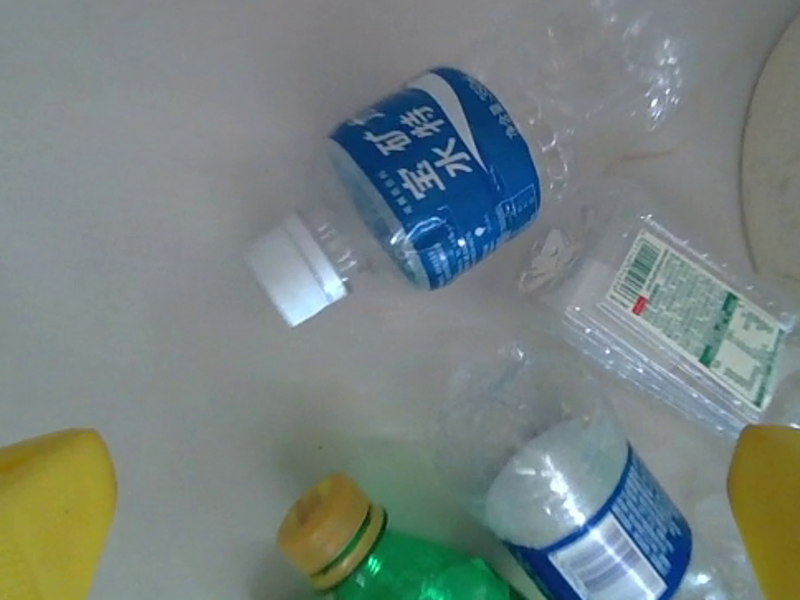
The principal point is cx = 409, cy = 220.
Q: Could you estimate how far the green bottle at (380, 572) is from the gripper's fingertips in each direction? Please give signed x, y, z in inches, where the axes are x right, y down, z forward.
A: (-0.4, 2.9, 4.1)
